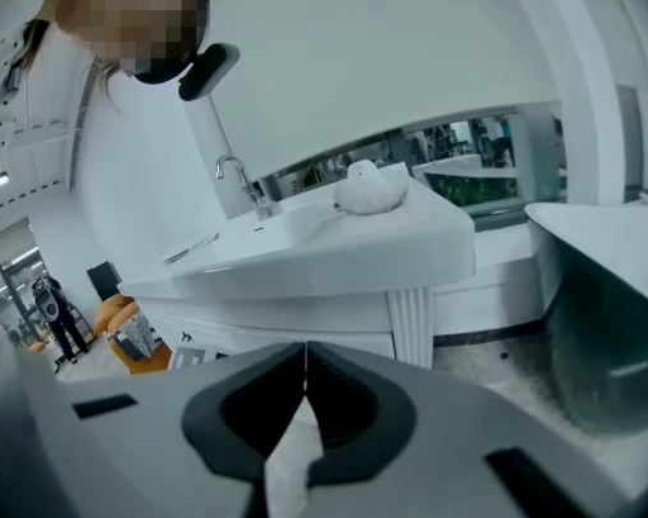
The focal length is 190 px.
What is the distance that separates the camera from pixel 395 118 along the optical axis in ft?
1.924

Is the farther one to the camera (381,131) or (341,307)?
(381,131)

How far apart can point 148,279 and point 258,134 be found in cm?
75.6

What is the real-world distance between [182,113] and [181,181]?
0.343 m

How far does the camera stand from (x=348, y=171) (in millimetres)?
383

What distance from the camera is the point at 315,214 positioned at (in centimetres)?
50.5

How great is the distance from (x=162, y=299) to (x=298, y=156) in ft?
2.426

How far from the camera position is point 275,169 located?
0.811 m

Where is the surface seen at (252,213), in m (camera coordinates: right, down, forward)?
(-0.300, -0.190, 0.748)

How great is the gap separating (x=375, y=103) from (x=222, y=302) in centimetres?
80.6

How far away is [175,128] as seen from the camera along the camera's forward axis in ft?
2.092

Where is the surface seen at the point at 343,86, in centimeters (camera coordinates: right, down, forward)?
(8.8, -65.4, 56.6)

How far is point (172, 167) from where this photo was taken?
0.751 m

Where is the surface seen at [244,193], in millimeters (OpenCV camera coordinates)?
(-422, -351, 926)

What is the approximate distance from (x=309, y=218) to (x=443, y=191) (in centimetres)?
133.4

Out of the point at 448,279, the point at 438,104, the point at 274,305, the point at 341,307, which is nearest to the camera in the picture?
the point at 448,279

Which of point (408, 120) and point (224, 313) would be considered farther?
point (408, 120)

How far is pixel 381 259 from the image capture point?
149mm

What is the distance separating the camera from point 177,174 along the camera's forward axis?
2.498 feet

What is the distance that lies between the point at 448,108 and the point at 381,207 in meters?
0.620

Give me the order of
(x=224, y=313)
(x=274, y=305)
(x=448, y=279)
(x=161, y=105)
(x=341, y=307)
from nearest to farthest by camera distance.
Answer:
(x=448, y=279), (x=341, y=307), (x=274, y=305), (x=224, y=313), (x=161, y=105)

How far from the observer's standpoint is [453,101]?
493mm

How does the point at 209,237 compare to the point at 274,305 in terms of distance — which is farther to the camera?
the point at 209,237
